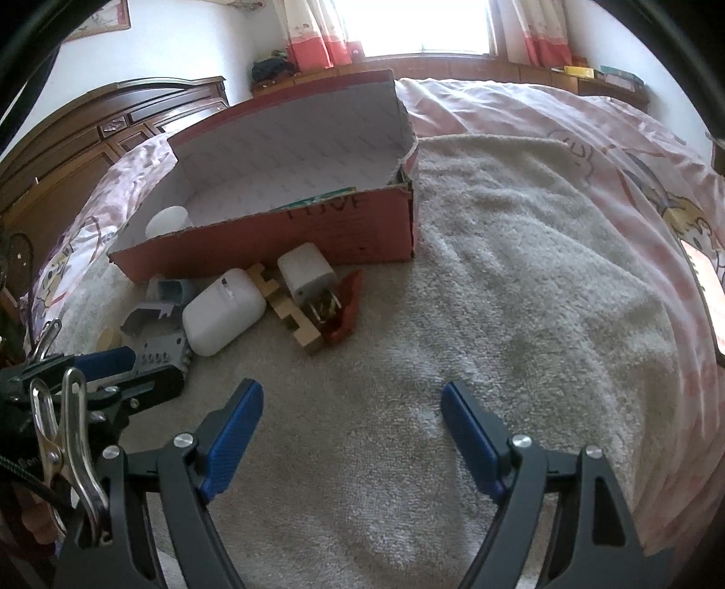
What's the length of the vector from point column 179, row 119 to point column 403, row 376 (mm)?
1712
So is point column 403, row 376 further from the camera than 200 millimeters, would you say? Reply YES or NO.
NO
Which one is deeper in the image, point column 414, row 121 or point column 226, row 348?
point column 414, row 121
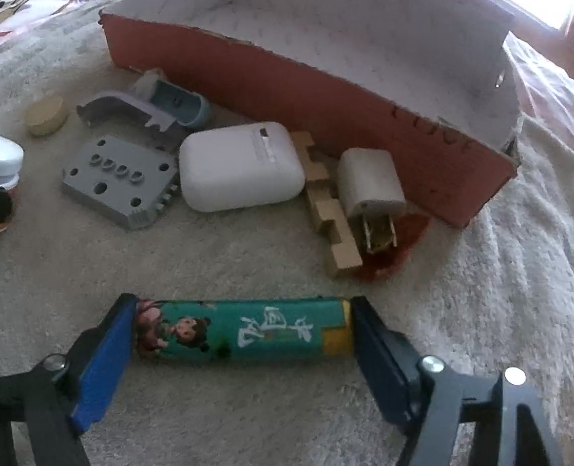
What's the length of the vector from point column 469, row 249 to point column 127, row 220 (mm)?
169
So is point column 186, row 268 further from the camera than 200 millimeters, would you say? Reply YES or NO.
NO
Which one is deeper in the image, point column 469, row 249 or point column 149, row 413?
point column 469, row 249
